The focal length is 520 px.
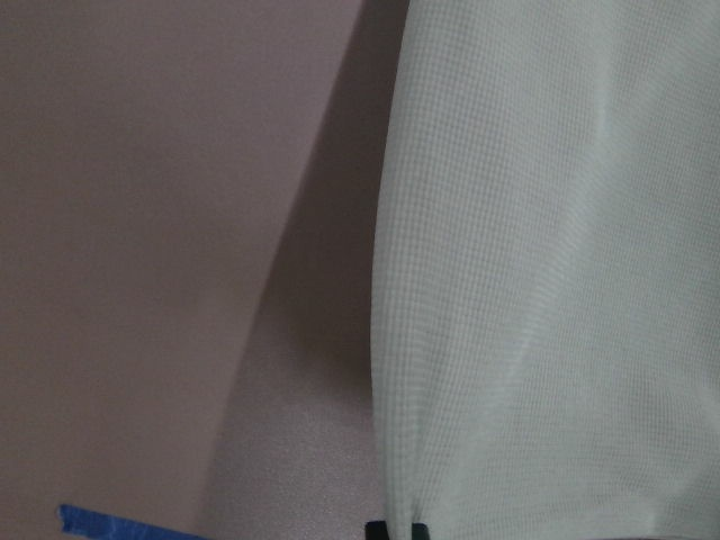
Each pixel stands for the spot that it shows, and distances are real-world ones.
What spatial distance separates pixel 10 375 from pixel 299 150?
0.421ft

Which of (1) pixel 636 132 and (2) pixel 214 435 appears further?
(1) pixel 636 132

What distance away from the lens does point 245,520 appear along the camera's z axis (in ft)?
0.67

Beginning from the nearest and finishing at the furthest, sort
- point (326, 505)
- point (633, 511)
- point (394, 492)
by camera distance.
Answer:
point (394, 492) → point (326, 505) → point (633, 511)

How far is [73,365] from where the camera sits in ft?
0.60

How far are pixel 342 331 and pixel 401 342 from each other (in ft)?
0.14

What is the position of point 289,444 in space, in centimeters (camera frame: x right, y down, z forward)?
(-2.8, 6.8, 20.6)

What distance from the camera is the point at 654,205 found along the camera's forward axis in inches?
9.32

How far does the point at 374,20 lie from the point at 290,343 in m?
0.13

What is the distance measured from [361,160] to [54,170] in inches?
4.24

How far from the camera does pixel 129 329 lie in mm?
188

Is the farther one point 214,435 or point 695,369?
point 695,369

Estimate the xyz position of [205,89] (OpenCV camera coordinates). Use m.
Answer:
(-0.055, -0.066, 0.187)

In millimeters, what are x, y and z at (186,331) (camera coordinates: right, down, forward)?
(-64, 21, 193)

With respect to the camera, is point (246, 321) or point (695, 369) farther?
point (695, 369)

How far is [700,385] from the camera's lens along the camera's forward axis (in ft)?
0.82

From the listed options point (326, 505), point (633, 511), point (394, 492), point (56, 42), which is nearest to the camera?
point (394, 492)

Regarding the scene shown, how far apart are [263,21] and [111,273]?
10.6cm

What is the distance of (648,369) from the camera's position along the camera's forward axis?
24.1 cm

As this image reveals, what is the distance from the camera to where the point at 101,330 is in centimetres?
18.5

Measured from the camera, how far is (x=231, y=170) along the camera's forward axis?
0.19m

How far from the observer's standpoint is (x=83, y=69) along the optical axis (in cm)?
17.7

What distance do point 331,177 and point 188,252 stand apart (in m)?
0.06
